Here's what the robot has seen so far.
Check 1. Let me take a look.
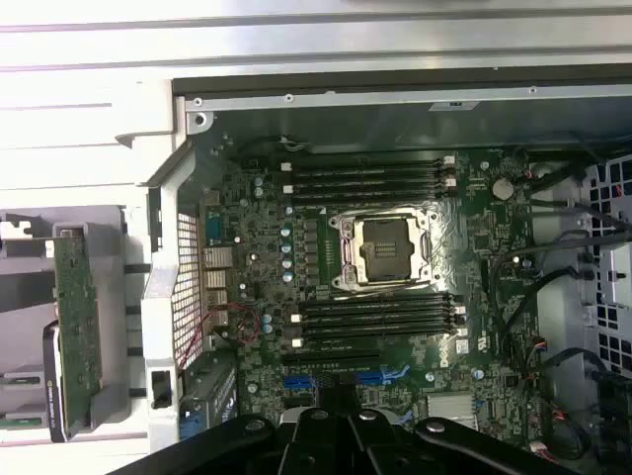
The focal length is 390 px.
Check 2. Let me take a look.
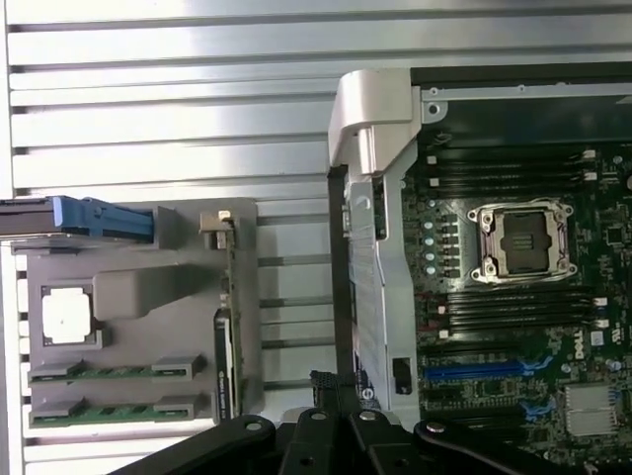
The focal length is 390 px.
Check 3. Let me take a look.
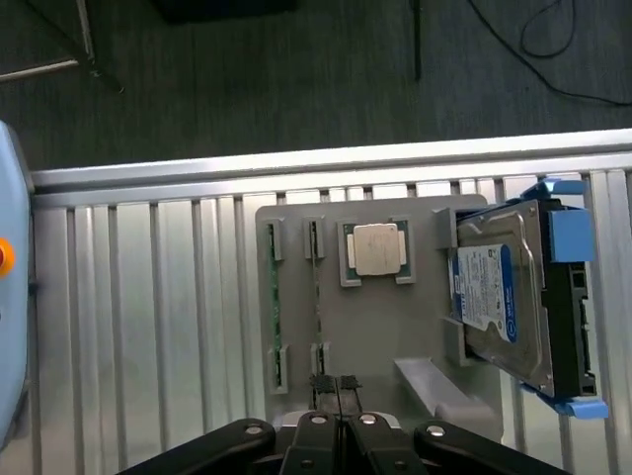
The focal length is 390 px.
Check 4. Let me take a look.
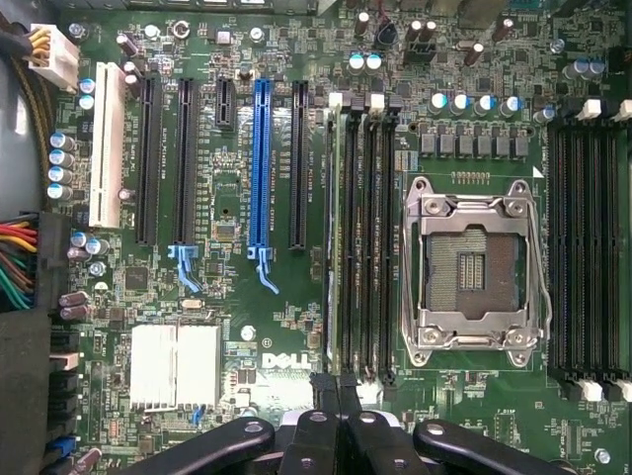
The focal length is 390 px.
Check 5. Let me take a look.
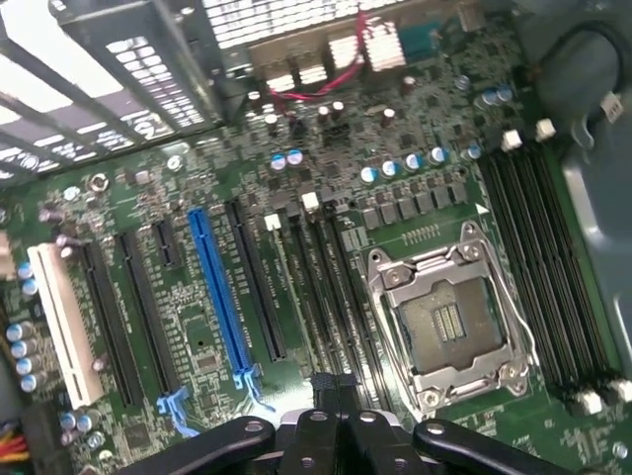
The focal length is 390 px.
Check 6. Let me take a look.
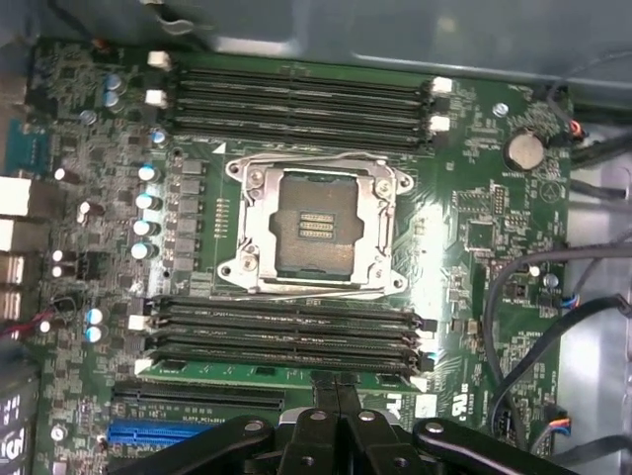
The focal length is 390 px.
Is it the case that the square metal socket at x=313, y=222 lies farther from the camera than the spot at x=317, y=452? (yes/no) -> Yes.
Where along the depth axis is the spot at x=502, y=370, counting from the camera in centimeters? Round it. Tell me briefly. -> About 22 cm.
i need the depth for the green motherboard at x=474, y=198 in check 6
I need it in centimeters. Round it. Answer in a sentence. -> Its depth is about 22 cm.
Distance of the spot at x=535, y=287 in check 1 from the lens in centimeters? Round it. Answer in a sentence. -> The depth is 36 cm.
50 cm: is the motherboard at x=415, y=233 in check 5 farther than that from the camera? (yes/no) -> No.
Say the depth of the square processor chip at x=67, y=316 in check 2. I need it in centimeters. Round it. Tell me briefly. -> Around 35 cm.
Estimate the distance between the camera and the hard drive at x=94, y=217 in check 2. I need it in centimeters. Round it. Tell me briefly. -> Around 24 cm.
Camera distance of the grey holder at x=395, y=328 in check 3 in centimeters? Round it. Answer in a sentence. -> It's 34 cm away.
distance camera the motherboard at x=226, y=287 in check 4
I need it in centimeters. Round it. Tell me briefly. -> Approximately 21 cm.
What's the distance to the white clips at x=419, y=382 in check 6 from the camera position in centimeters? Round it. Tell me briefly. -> Around 20 cm.
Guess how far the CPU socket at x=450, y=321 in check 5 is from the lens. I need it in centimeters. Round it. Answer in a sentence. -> The CPU socket at x=450, y=321 in check 5 sits about 22 cm away.
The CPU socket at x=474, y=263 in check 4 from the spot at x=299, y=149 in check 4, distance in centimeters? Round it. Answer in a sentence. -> I'd say 11 cm.
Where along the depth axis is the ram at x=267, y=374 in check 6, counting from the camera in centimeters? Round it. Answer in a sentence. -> It's 20 cm away.
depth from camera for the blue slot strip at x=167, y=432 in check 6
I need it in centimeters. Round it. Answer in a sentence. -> It's about 20 cm away.
